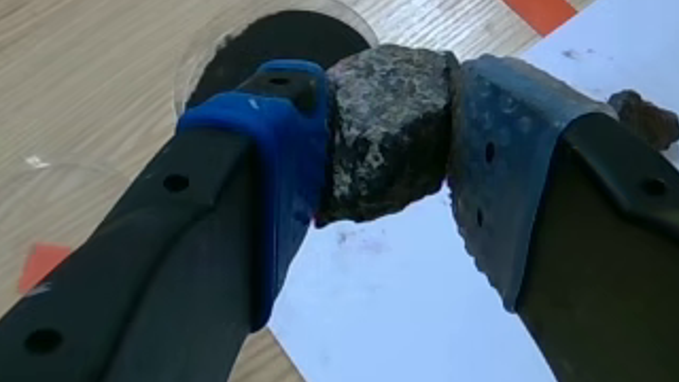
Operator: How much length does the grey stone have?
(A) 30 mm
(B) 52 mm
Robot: (A) 30 mm
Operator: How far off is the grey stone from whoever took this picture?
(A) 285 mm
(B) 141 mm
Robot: (B) 141 mm
